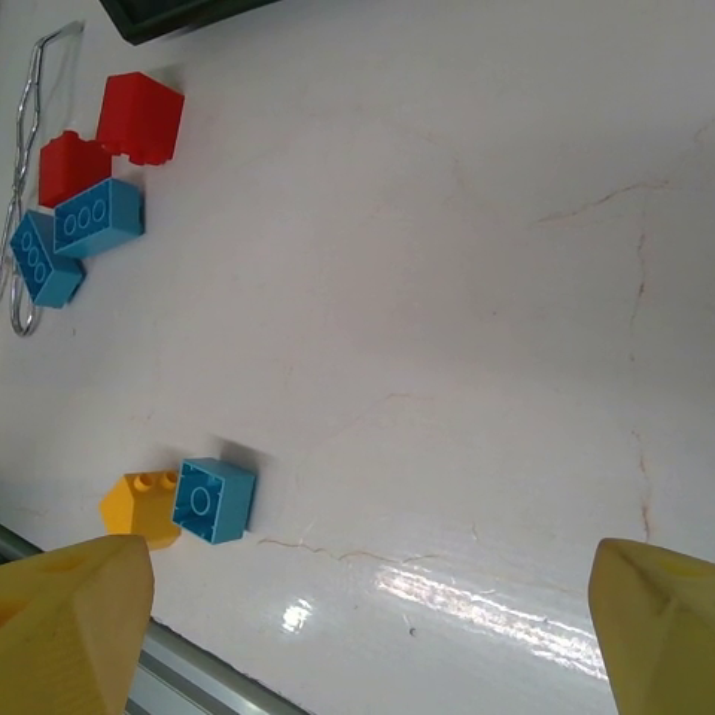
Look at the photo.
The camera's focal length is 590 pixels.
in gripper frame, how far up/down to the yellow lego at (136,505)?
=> It's 12.3 cm down in the gripper's frame.
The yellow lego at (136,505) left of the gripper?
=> yes
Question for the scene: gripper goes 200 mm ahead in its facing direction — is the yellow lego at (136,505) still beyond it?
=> no
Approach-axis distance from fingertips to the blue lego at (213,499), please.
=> Still 14.3 cm.
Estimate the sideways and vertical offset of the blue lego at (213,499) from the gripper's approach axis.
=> Go 7.2 cm left and 10.9 cm down.
